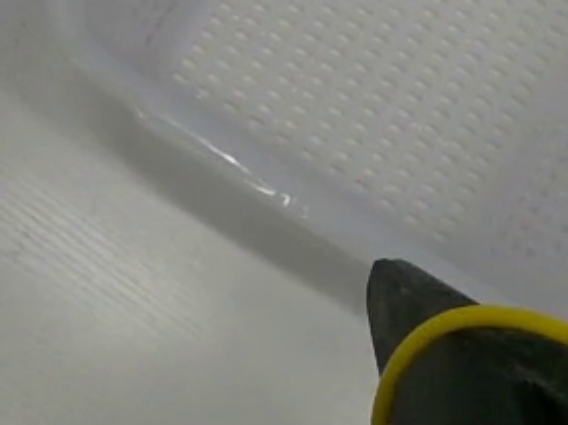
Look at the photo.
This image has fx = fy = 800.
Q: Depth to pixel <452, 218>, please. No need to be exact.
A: 42 cm or so.
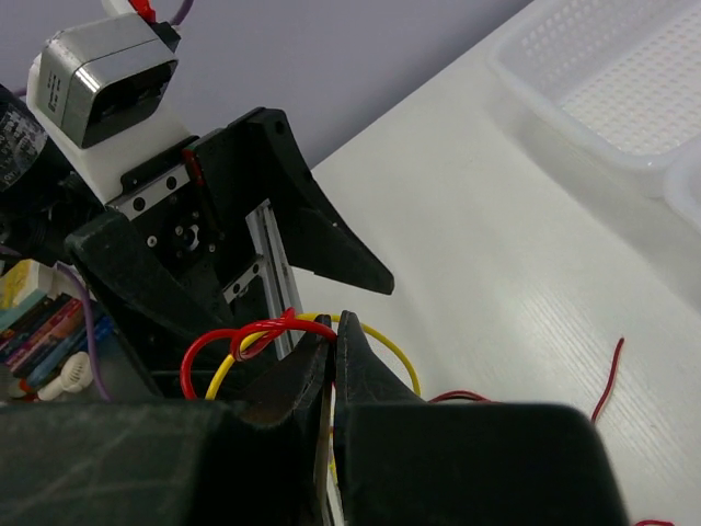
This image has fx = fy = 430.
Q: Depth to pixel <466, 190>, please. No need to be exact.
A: 53 cm or so.
